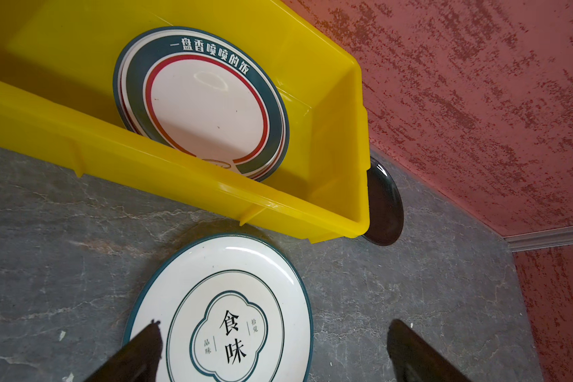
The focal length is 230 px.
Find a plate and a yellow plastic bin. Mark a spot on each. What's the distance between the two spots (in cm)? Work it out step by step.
Plate: at (226, 297), depth: about 23.5 cm
Yellow plastic bin: at (35, 53), depth: about 21.7 cm
Gap across the image: about 28.4 cm
Depth gap = 23.5 - 21.7 = 1.8 cm
Distance = sqrt(gap across the image^2 + depth gap^2) = sqrt(28.4^2 + 1.8^2) = 28.5 cm
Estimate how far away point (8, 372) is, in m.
0.157
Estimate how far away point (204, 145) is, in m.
0.257
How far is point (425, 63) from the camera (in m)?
0.338
